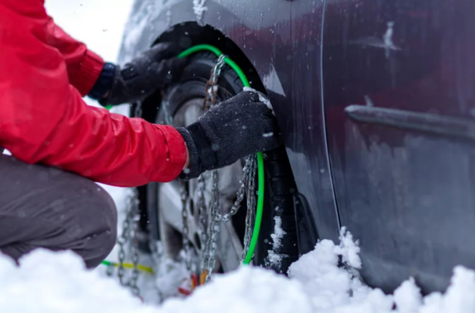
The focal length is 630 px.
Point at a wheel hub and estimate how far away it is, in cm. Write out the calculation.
Pixel: (193, 192)
Opposite edges: (190, 100), (215, 269)
Size in the image = sqrt((215 - 190)^2 + (269 - 100)^2) = 171 px
True size ≈ 43.8 cm
Distance from the camera = focal length * true size / size in the image = 630 * 43.8 / 171 = 161.4 cm
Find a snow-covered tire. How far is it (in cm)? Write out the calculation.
Pixel: (272, 170)
Opposite edges: (177, 84), (289, 264)
Size in the image = sqrt((289 - 177)^2 + (264 - 84)^2) = 212 px
True size ≈ 44.5 cm
Distance from the camera = focal length * true size / size in the image = 630 * 44.5 / 212 = 132.2 cm
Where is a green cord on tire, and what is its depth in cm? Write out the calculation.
Pixel: (260, 153)
Opposite edges: (214, 46), (250, 262)
Size in the image = sqrt((250 - 214)^2 + (262 - 46)^2) = 219 px
True size ≈ 46.2 cm
Distance from the camera = focal length * true size / size in the image = 630 * 46.2 / 219 = 132.9 cm
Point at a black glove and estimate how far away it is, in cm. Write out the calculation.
Pixel: (229, 133)
Opposite edges: (179, 176), (271, 111)
Size in the image = sqrt((271 - 179)^2 + (176 - 111)^2) = 113 px
True size ≈ 23.0 cm
Distance from the camera = focal length * true size / size in the image = 630 * 23.0 / 113 = 128.2 cm
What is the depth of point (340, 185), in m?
1.15
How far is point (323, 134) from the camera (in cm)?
116.3
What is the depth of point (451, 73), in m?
1.00
